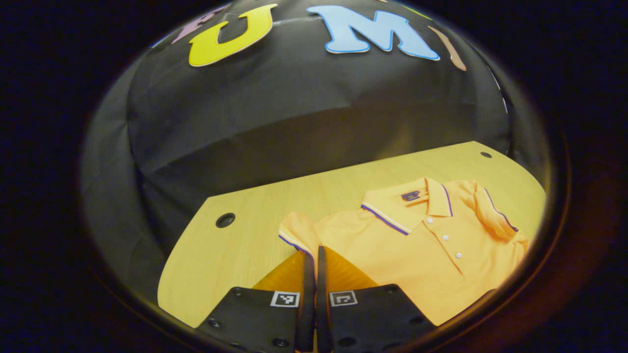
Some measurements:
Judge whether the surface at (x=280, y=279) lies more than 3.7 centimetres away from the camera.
Yes.
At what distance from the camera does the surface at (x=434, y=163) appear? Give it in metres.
0.353 metres.
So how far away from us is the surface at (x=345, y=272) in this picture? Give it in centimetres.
9.2 centimetres.
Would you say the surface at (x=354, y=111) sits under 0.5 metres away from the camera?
Yes.
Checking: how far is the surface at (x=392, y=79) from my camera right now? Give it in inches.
11.4 inches.
